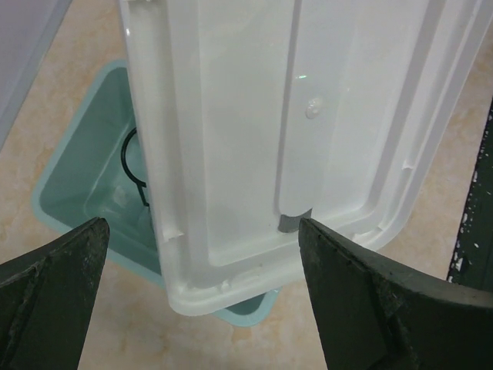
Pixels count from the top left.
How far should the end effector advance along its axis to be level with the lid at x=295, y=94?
77 millimetres
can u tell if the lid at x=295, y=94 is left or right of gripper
Right
